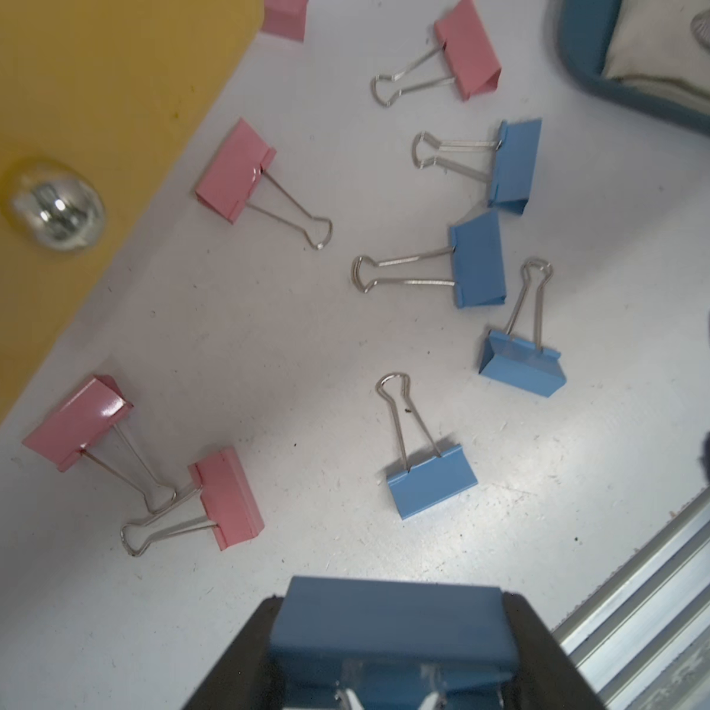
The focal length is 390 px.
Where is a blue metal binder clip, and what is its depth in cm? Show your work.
Pixel: (475, 238)
Edges: (351, 273), (501, 257)
Size in the image = sqrt((501 - 351)^2 + (273 - 257)^2) = 151 px
Physical size ≈ 9.4 cm
Distance from the camera = focal length * physical size / size in the image = 390 * 9.4 / 151 = 24.3 cm
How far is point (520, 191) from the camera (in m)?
0.253
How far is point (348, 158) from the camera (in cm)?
25.6
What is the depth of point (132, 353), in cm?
24.0
